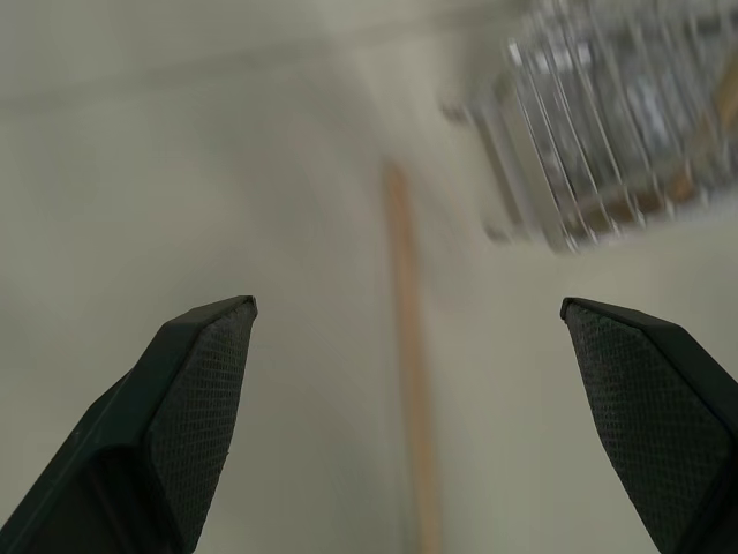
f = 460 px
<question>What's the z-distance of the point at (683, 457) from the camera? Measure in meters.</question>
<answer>0.064</answer>
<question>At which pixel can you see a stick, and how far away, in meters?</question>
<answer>(416, 416), 0.159 m</answer>
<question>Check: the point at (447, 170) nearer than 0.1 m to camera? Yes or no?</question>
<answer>No.</answer>
